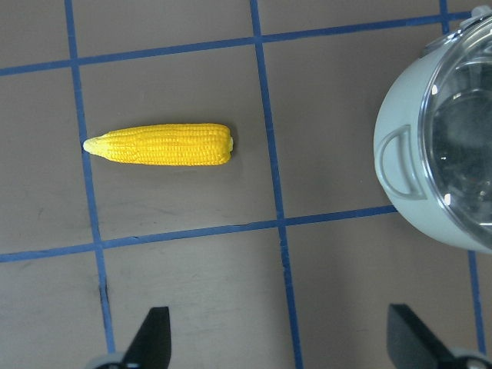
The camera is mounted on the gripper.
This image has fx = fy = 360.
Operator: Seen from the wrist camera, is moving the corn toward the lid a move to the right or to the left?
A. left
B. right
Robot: B.
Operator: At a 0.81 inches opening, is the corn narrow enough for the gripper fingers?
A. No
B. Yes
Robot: A.
